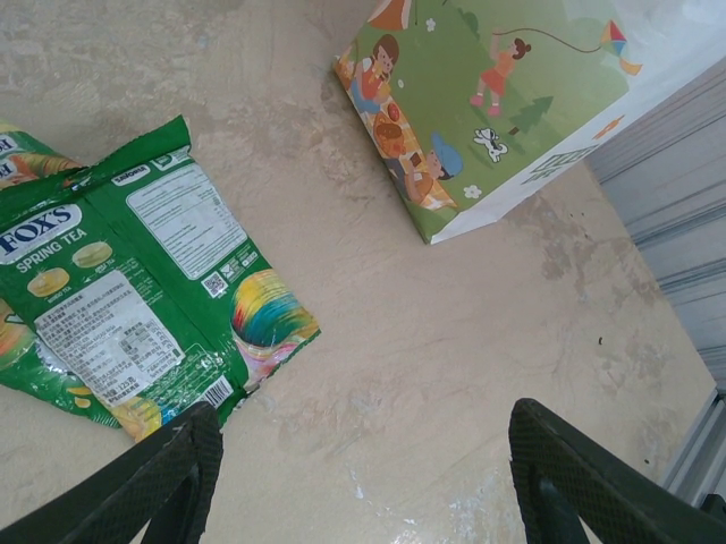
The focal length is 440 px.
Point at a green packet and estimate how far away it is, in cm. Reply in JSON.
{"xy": [129, 266], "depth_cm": 23.5}
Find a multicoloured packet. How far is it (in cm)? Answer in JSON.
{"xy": [31, 368], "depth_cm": 21.9}
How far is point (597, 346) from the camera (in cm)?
48.1
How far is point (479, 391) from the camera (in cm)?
37.8
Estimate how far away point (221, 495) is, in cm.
25.6
